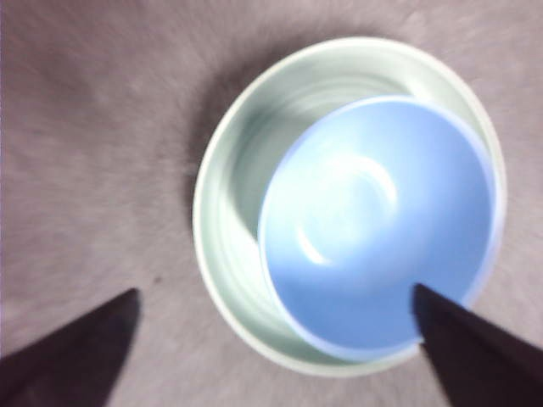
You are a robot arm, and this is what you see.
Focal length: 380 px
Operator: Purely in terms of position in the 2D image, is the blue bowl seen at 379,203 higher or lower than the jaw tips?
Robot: Higher
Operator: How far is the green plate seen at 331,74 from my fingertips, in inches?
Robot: Around 6.0 inches
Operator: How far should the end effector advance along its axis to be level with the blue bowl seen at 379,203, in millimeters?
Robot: Around 134 millimeters
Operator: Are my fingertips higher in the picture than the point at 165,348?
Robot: Yes
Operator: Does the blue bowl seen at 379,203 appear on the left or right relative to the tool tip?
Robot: Right
